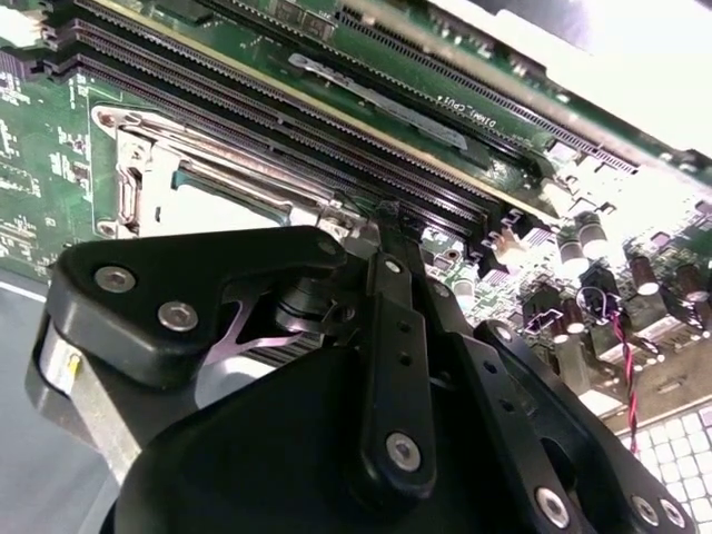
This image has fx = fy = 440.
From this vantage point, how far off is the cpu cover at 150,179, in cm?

15.0

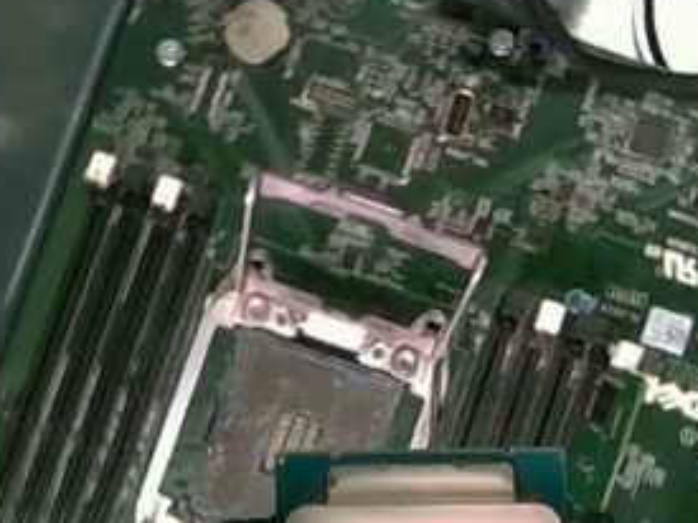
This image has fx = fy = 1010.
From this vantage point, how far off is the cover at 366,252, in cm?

30.4

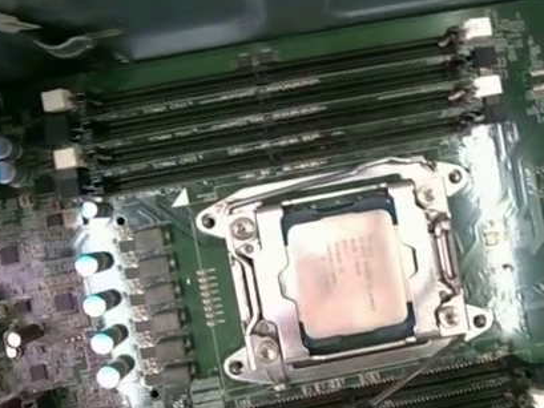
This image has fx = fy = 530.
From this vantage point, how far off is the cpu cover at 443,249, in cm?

19.0

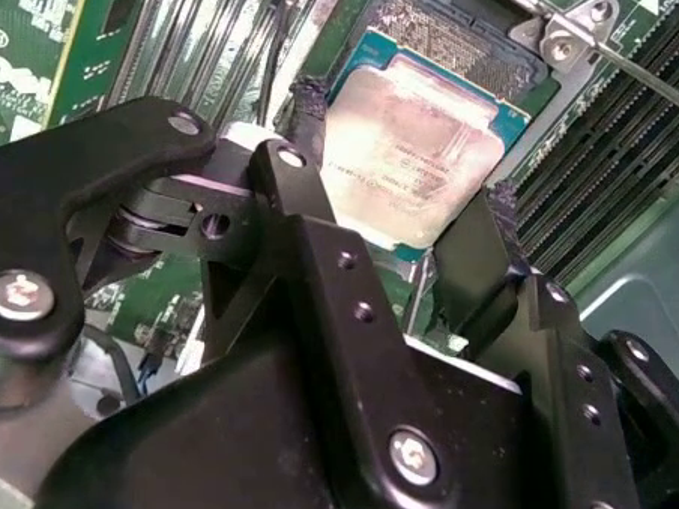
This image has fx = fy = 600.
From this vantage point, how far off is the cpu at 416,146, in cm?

14.1

